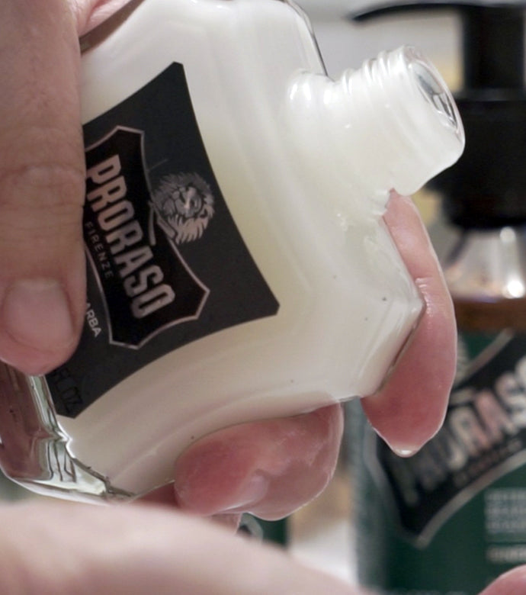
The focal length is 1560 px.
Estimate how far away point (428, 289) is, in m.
0.356
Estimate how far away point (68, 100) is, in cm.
30.0
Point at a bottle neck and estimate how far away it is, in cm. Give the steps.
Position in the image: (377, 125)
Opposite edges: (289, 119), (463, 130)
Size in the image = sqrt((463 - 289)**2 + (130 - 119)**2) = 174 px
Actual size ~ 3.3 cm
Depth = focal length * actual size / size in the image = 1560 * 3.3 / 174 = 29.6 cm
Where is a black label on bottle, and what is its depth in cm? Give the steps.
Position in the image: (153, 243)
Opposite edges: (138, 368), (174, 63)
Size in the image = sqrt((174 - 138)**2 + (368 - 63)**2) = 307 px
Actual size ~ 5.9 cm
Depth = focal length * actual size / size in the image = 1560 * 5.9 / 307 = 30.0 cm
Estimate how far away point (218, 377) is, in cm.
30.3
